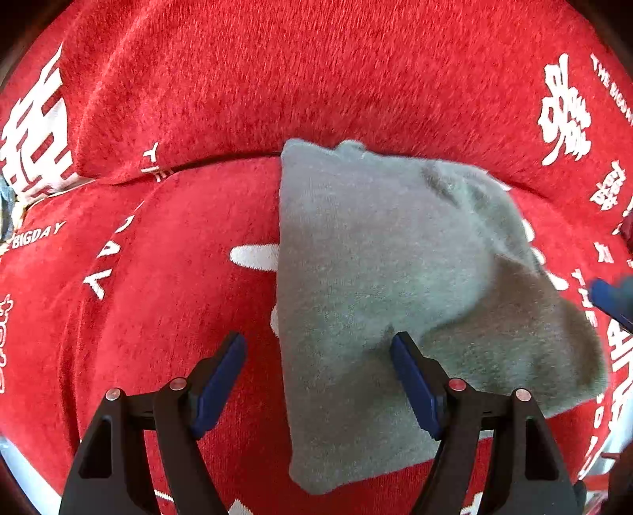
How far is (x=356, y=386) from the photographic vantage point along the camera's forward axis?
0.340 feet

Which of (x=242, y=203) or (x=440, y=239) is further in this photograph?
(x=242, y=203)

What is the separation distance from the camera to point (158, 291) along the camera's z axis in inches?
6.85

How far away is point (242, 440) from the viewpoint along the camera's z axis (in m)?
0.118

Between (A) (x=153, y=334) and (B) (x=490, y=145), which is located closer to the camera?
(A) (x=153, y=334)

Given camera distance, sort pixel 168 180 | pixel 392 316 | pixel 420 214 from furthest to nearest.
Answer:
1. pixel 168 180
2. pixel 420 214
3. pixel 392 316

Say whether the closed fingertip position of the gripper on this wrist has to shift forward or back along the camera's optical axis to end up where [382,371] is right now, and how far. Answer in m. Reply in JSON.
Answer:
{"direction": "back", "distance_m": 0.025}

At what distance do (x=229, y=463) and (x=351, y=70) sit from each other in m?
0.326

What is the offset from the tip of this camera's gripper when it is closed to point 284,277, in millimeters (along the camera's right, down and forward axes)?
(-19, -29, 10)

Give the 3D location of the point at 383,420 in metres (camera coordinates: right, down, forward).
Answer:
(0.031, 0.072, 0.093)

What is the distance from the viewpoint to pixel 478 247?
0.140 metres

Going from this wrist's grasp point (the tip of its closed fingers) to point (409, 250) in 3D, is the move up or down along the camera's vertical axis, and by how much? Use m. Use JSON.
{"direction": "up", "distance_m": 0.045}

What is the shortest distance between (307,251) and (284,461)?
0.438 feet

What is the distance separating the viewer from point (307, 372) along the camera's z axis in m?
0.111

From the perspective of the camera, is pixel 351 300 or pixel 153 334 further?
pixel 153 334

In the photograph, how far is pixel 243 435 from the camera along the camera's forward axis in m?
0.120

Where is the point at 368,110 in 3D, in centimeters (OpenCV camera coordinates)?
(5.2, -15.6, 20.0)

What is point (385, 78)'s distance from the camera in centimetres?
17.1

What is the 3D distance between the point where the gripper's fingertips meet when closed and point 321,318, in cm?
1.3

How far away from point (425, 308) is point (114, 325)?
0.248 metres

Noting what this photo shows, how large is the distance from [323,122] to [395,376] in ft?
0.764

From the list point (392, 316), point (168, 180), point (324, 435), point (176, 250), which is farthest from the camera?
point (168, 180)

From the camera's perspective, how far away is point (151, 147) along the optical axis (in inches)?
8.71

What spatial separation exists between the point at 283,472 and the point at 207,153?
312 mm

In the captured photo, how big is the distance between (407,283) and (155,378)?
18.5 centimetres

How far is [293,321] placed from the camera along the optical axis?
12.5 cm

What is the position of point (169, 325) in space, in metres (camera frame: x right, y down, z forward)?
(-0.115, 0.045, 0.158)
